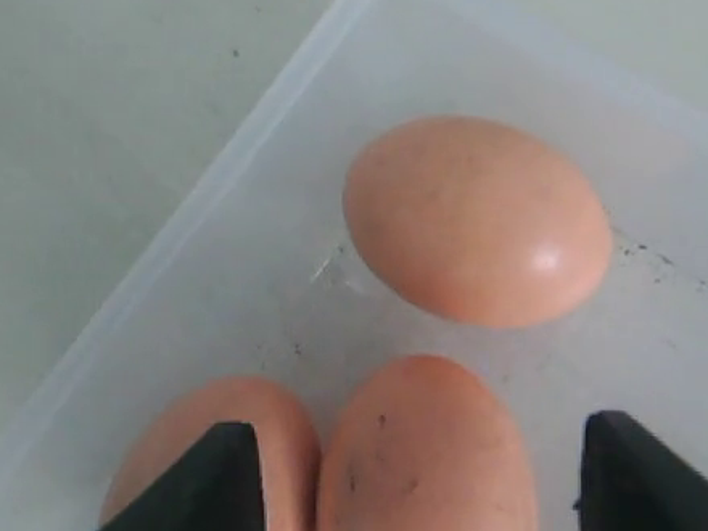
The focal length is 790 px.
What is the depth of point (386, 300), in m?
0.199
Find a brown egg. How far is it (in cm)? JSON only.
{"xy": [428, 502], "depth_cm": 14.1}
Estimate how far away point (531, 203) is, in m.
0.156
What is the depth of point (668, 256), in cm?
19.2
